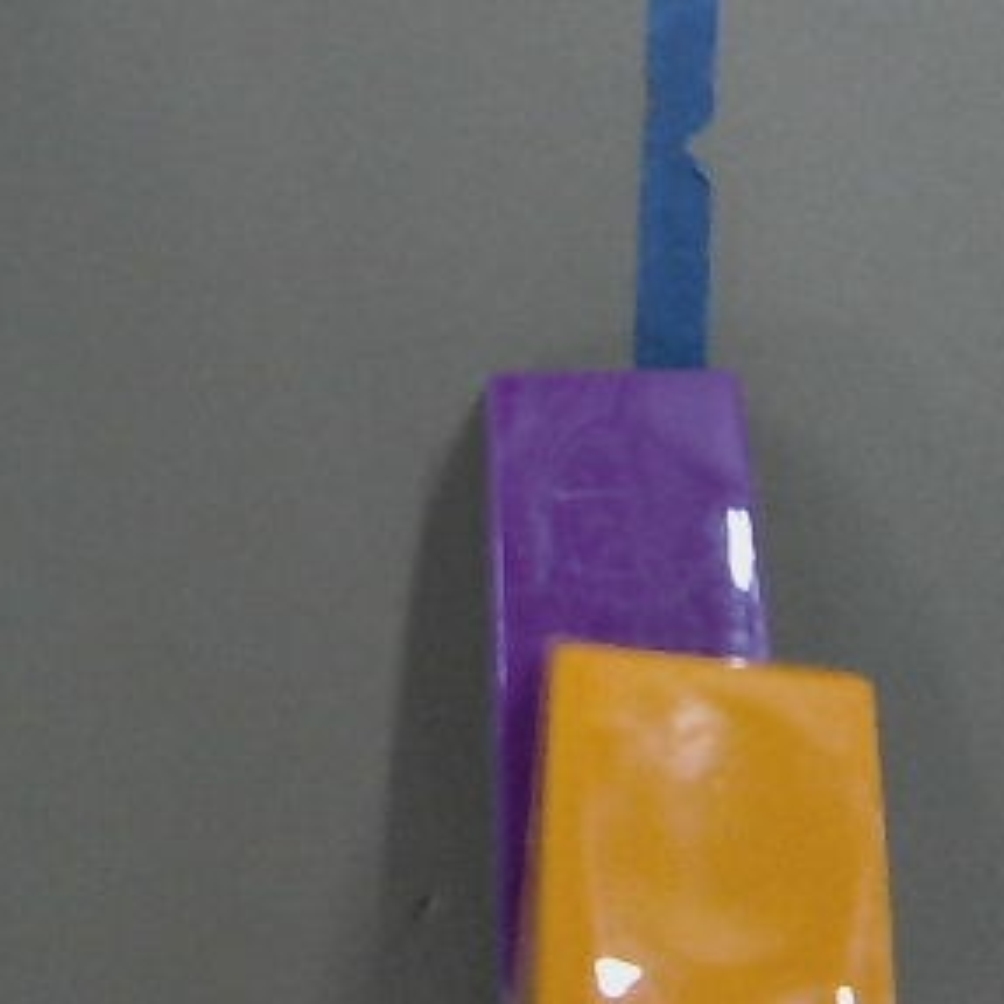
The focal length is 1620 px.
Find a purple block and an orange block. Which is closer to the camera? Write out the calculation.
Purple block: at (620, 488), depth ≈ 19.0 cm
Orange block: at (704, 907), depth ≈ 15.0 cm
Depths: 15.0 < 19.0
Answer: orange block
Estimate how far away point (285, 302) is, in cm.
21.9
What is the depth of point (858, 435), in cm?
21.7
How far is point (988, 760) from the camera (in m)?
0.211
